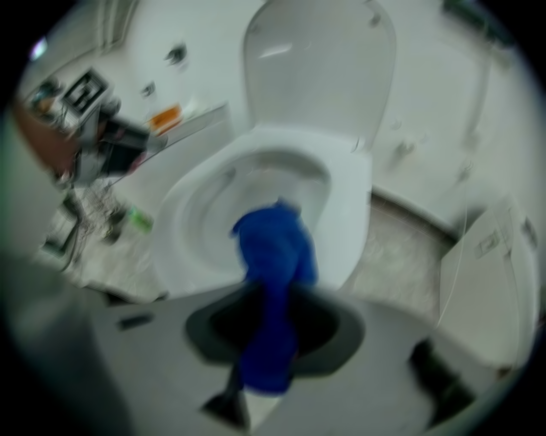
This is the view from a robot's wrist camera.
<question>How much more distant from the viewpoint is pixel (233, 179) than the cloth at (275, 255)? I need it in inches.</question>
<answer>9.8 inches</answer>
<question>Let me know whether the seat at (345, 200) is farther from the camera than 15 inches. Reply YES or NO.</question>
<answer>NO</answer>
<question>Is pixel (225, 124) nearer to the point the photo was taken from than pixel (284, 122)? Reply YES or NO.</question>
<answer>NO</answer>
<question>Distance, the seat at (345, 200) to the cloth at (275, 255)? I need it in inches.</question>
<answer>5.6 inches</answer>
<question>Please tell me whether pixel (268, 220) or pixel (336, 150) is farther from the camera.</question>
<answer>pixel (336, 150)</answer>
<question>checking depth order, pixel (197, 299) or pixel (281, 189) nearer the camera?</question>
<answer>pixel (197, 299)</answer>
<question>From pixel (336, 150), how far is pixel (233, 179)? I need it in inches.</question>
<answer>11.0 inches</answer>
